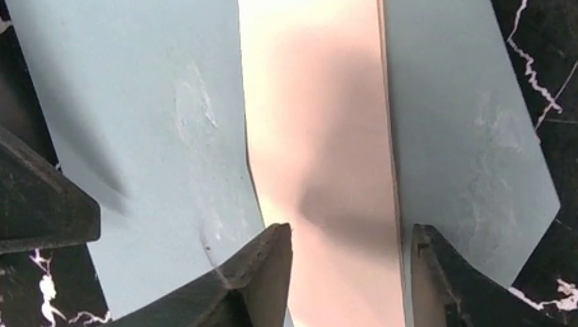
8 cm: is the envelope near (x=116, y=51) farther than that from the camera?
yes
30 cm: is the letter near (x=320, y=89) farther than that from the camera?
no
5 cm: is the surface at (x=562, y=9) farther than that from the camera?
yes
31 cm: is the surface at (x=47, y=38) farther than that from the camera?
no
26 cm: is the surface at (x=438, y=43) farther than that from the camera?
no
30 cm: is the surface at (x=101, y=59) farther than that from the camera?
no
